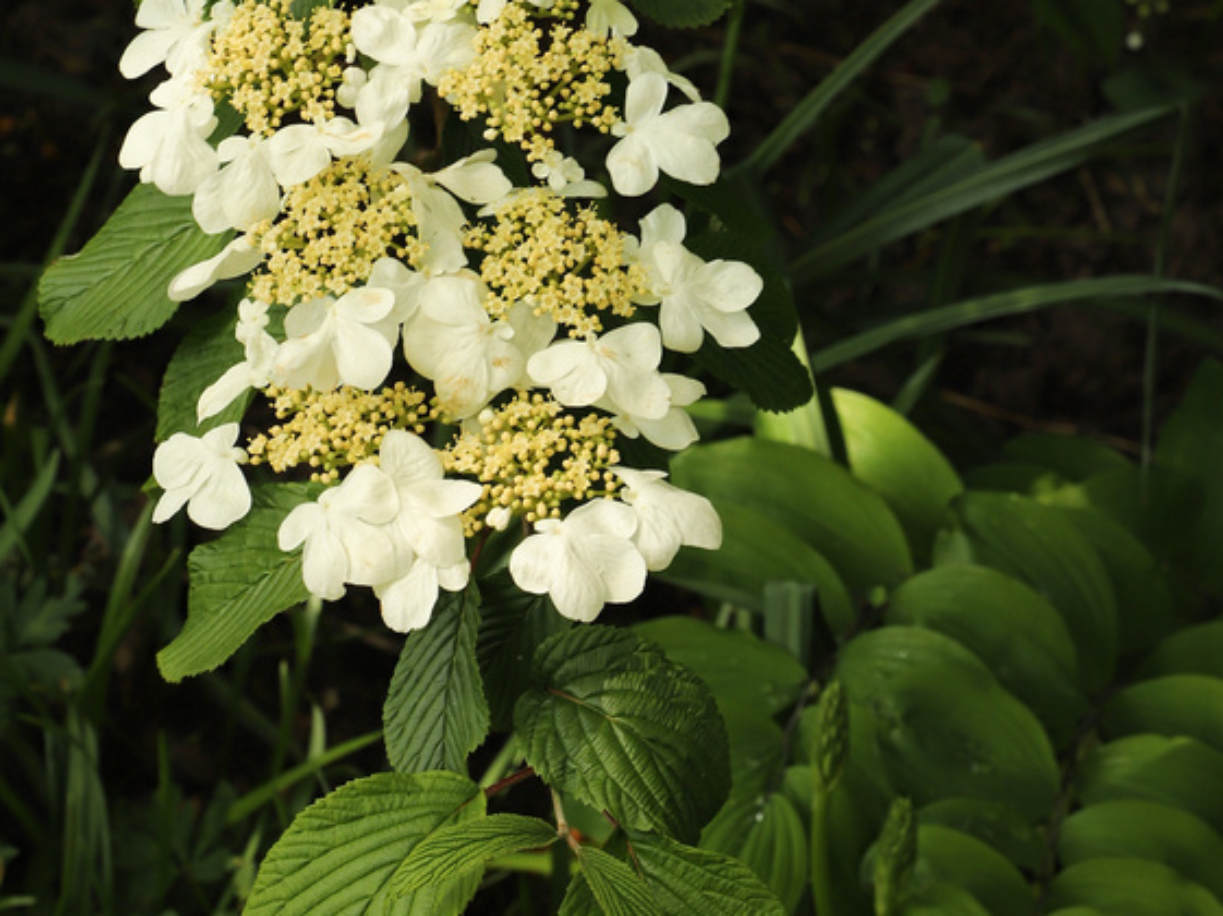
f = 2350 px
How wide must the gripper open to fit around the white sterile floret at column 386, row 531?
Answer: The estimated width of the white sterile floret at column 386, row 531 is 3.9 cm.
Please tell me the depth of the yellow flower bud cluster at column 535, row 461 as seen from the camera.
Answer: The yellow flower bud cluster at column 535, row 461 is at a depth of 47.0 cm.
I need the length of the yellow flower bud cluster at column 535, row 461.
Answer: At full length, the yellow flower bud cluster at column 535, row 461 measures close to 3.4 cm.
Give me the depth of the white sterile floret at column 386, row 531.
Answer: The z-distance from the camera to the white sterile floret at column 386, row 531 is 46.3 cm.
